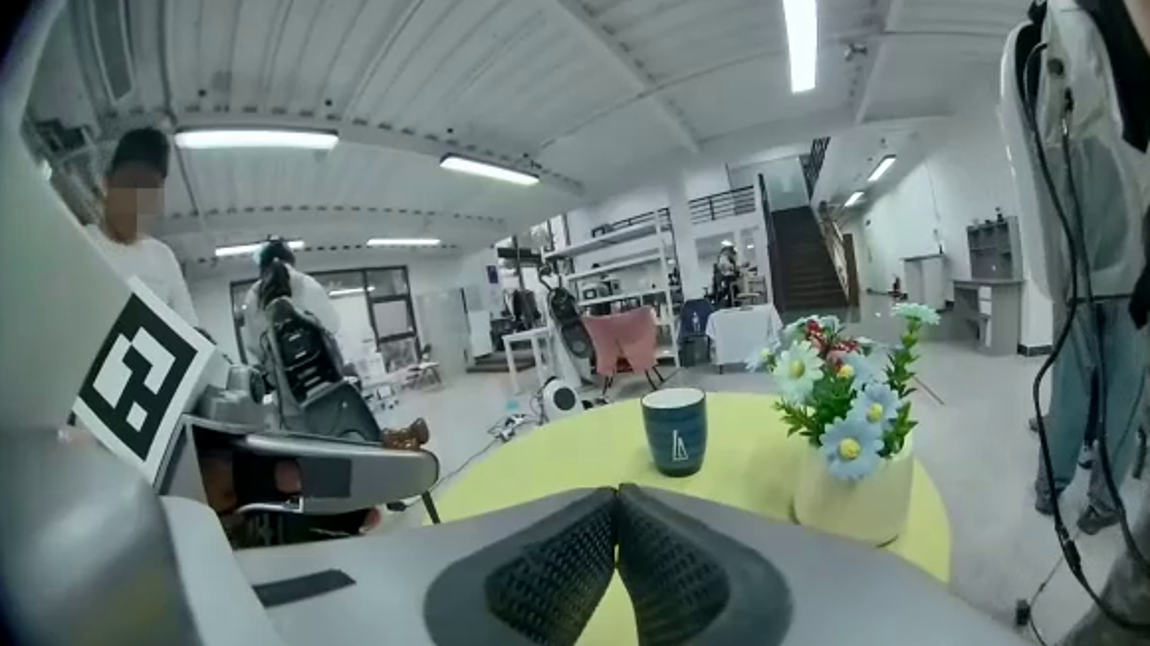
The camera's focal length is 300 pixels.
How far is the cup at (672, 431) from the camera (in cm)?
36.4
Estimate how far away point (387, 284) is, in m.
5.34
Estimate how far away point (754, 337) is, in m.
2.98
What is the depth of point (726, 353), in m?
3.13
